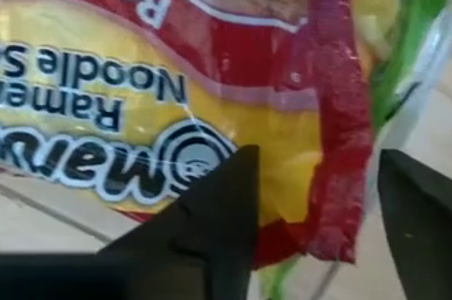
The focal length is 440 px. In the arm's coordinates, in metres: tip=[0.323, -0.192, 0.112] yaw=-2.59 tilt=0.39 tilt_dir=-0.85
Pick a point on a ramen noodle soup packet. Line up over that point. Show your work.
Ramen noodle soup packet: at (137, 48)
Spot straight below the gripper: (322, 165)
Error right in the image ~ -0.045 m
Error up in the image ~ 0.029 m
Image right, in the arm's axes = (cos(yaw), sin(yaw)) = (cos(-2.59), sin(-2.59)) = (-0.852, -0.524)
Image up, in the arm's axes = (-sin(yaw), cos(yaw)) = (0.524, -0.852)
Move = error right * image right + error up * image up = -0.045 * (-0.852, -0.524) + 0.029 * (0.524, -0.852) = (0.054, -0.001) m
New position = tip + move = (0.323, -0.192) + (0.054, -0.001) = (0.377, -0.193) m
Distance to move = sqrt(0.054**2 + (-0.001)**2) = 0.054 m
Lined up to begin with (within 0.02 m)? 0.054 >= 0.02, so no
